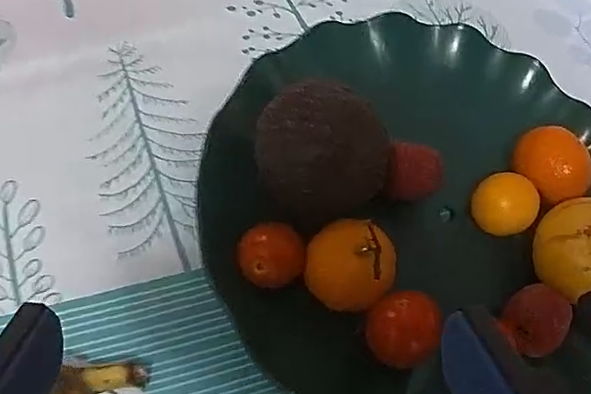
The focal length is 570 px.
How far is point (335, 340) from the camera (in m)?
0.232
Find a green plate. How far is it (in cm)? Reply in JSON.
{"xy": [445, 90], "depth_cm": 31.0}
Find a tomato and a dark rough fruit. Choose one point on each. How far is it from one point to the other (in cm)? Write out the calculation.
Tomato: pixel (404, 321), depth ≈ 21.3 cm
Dark rough fruit: pixel (323, 143), depth ≈ 23.1 cm
Gap in the image plane ≈ 7.8 cm
Depth gap = 23.1 - 21.3 = 1.8 cm
Straight-line distance = sqrt(gap in the image plane^2 + depth gap^2) = sqrt(7.8^2 + 1.8^2) = 8.0 cm
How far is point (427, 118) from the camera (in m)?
0.301
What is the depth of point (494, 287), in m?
0.251
